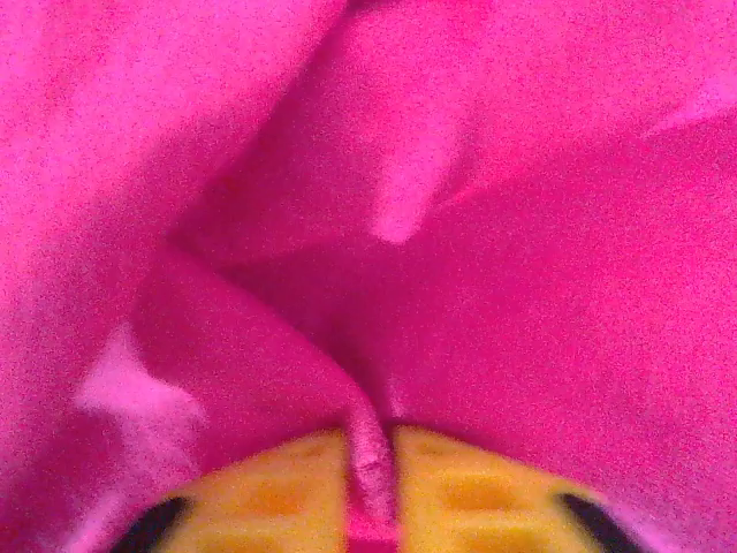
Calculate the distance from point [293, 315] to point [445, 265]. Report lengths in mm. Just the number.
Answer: 34
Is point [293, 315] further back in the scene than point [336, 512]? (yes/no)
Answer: yes
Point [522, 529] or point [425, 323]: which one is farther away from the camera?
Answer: point [425, 323]
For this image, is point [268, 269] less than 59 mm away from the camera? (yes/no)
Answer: no
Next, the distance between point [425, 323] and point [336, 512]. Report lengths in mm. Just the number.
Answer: 42
